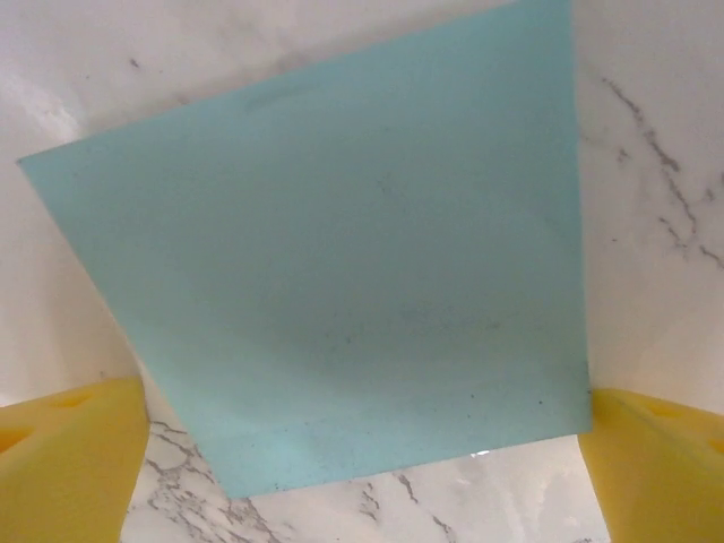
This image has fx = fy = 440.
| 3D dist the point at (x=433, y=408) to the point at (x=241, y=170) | 0.058 m |
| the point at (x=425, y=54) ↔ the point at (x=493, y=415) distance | 0.068 m |
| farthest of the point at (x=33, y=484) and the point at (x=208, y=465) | The point at (x=208, y=465) |
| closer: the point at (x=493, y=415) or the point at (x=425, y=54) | The point at (x=425, y=54) |
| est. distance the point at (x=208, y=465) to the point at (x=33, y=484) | 0.039 m |
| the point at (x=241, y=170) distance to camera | 0.071 m |
